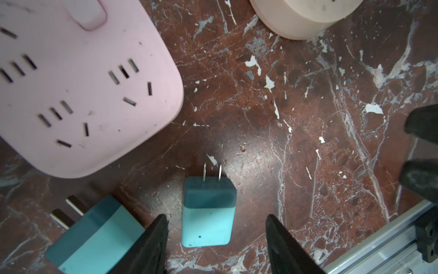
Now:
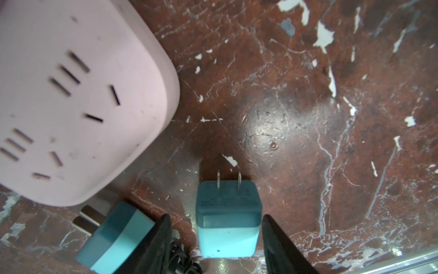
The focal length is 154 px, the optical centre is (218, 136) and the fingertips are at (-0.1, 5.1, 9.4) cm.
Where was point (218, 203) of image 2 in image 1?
[204, 187]
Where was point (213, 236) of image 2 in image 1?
[196, 219]
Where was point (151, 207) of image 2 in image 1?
[135, 204]
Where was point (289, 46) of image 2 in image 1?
[251, 85]
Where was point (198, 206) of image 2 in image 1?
[188, 189]
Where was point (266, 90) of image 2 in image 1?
[238, 109]
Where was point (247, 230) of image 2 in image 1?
[225, 210]
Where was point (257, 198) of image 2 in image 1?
[232, 185]
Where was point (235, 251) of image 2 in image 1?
[214, 237]
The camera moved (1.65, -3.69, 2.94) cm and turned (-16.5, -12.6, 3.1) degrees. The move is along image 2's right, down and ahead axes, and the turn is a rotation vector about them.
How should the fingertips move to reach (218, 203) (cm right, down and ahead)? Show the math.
Match in image 1: (204, 187)
Lens distortion: small
Corrected for the turn = (204, 187) rotated by (16.5, 12.6, -3.1) degrees = (240, 141)
Disparity in y = 141 - 203 = -62 px
Pixels from centre = 141 - 136 = 5 px
Depth = (focal length * move down - pixels from centre * move ahead) / disparity = (154 * (-3.69) - 5 * 2.94) / (-62) = (-568.26 - 14.7) / (-62) = -582.96 / (-62) = 9.4 cm
Right of the camera ~ 0.0 cm
Down from the camera ~ 3.8 cm
From the fingertips = (right, down, depth) - fingertips = (0.0, 3.8, 9.4) - (-0.1, 5.1, 9.4) = (0.1, -1.3, 0.0) cm
Between the fingers? maybe
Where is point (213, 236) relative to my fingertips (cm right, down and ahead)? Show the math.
Match in image 1: (196, 219)
Lens distortion: small
Corrected for the turn = (196, 219) rotated by (16.5, 12.6, -3.1) degrees = (234, 168)
Disparity in y = 168 - 236 = -68 px
Pixels from centre = 168 - 136 = 32 px
Depth = (focal length * move down - pixels from centre * move ahead) / disparity = (154 * (-3.69) - 32 * 2.94) / (-68) = (-568.26 - 94.08) / (-68) = -662.34 / (-68) = 9.7 cm
Right of the camera ~ -0.3 cm
Down from the camera ~ 5.9 cm
From the fingertips = (right, down, depth) - fingertips = (-0.3, 5.9, 9.7) - (-0.1, 5.1, 9.4) = (-0.2, 0.8, 0.3) cm
Between the fingers? yes
